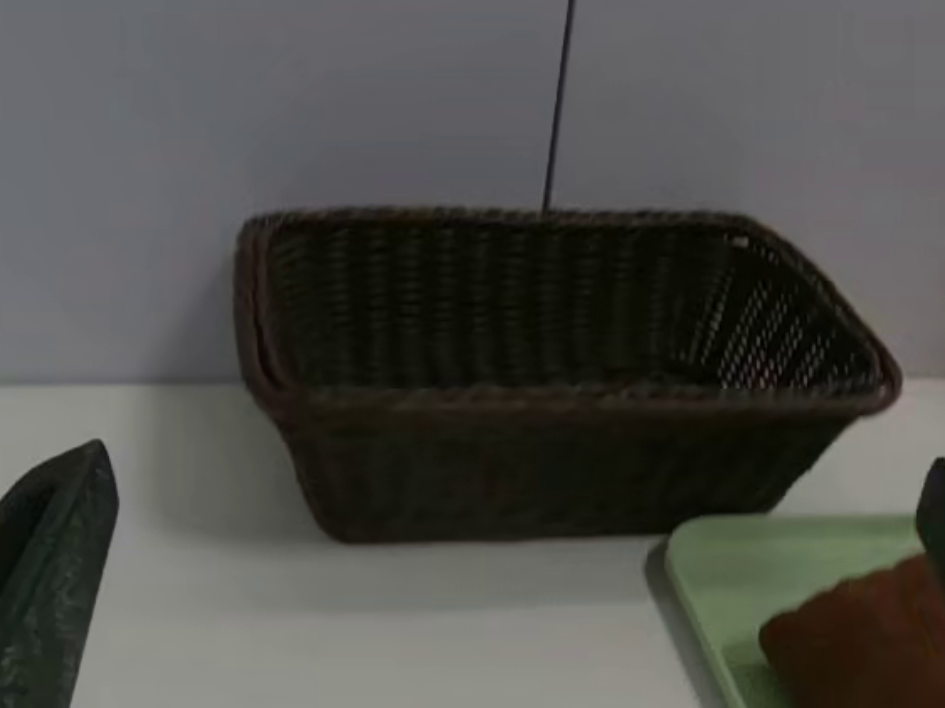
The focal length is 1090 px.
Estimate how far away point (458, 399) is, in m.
0.439
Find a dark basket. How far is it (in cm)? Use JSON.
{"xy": [705, 364], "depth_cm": 63.2}
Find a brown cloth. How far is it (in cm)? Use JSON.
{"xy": [870, 649], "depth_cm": 40.0}
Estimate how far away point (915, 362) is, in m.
0.691
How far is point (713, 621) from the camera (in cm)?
48.7
